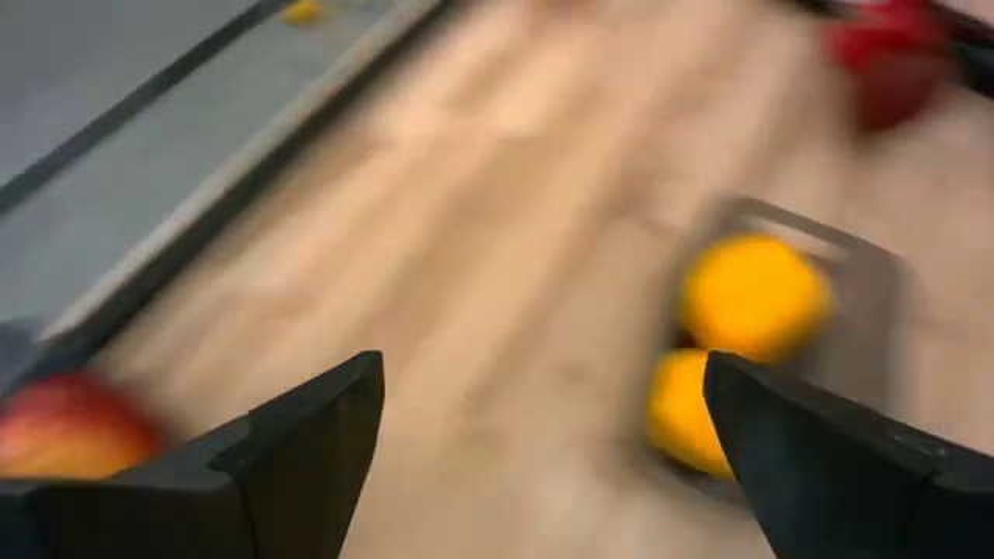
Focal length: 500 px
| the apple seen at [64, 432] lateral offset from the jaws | 9 in to the left |
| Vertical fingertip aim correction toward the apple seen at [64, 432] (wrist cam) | Down |
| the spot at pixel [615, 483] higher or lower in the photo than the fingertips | Lower |
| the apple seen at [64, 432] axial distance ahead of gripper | 5 in |
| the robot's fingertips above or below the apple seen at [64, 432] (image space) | Above |
